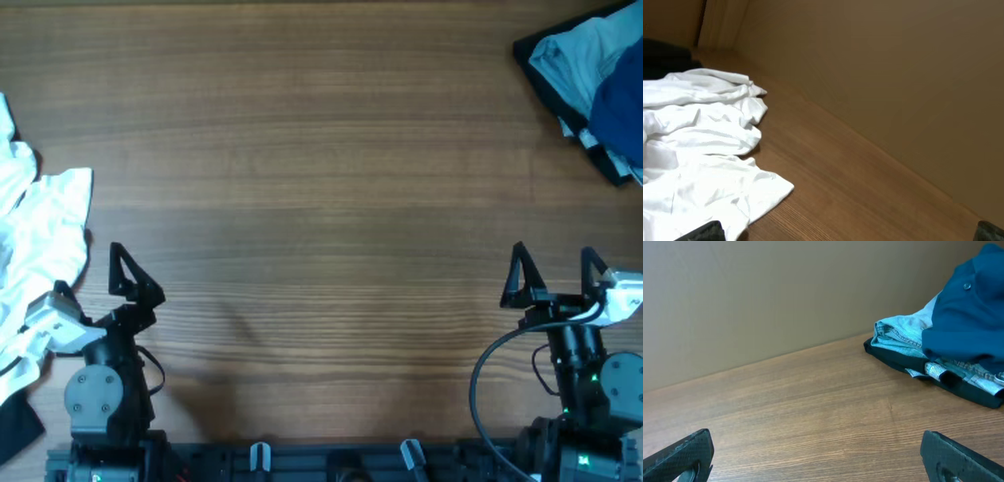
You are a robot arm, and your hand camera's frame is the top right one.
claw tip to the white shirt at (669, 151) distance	299 millimeters
